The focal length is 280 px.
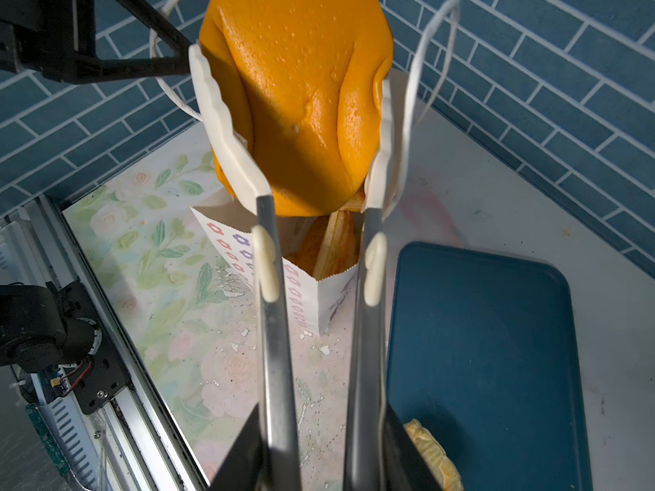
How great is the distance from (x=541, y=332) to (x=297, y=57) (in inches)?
19.78

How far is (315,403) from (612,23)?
0.615 metres

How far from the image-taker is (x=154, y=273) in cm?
48.0

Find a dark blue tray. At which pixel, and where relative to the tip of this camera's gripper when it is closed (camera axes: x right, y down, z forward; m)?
(479, 340), offset (0.238, 0.083, 0.338)

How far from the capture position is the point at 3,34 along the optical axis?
13.0 cm

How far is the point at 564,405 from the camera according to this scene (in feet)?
1.306

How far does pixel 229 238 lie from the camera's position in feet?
0.747

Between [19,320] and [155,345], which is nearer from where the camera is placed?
[19,320]

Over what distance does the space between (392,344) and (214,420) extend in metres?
0.286

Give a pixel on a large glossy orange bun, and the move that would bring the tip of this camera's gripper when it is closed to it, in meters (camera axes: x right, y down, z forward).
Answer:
(301,106), offset (-0.010, -0.123, 0.059)

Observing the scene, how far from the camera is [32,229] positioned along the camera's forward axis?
513 mm

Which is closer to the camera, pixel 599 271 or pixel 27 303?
pixel 27 303

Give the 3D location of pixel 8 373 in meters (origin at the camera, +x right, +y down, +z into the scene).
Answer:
(-0.506, 0.189, 0.413)

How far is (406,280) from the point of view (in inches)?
18.43

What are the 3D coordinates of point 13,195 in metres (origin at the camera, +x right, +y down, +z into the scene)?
(-0.597, -0.088, 0.511)

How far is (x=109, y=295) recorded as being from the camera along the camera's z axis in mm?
465

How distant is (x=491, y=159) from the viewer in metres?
0.574

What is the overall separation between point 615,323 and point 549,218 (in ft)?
0.600

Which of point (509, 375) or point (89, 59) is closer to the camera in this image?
point (89, 59)
